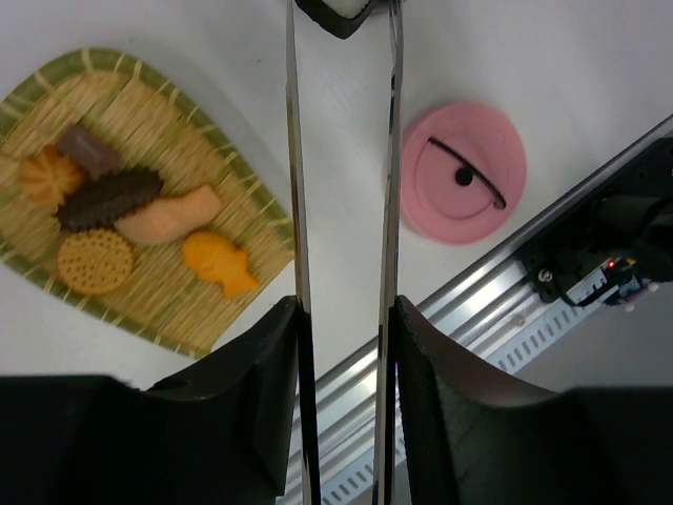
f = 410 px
**Question:** What's the range from the camera to point (226, 432)?
**Answer:** Roughly 59 mm from the viewpoint.

**Question:** Distance of point (226, 432) relative to point (137, 54)?
**Answer:** Best guess: 317 mm.

**Question:** Is it more than 220 mm from the camera to the yellow woven tray located at (158, 300)? Answer yes or no.
**Answer:** yes

**Question:** Okay, point (587, 242) versus point (321, 116): which one's closer to the camera?
**Answer:** Point (321, 116) is nearer the lens.

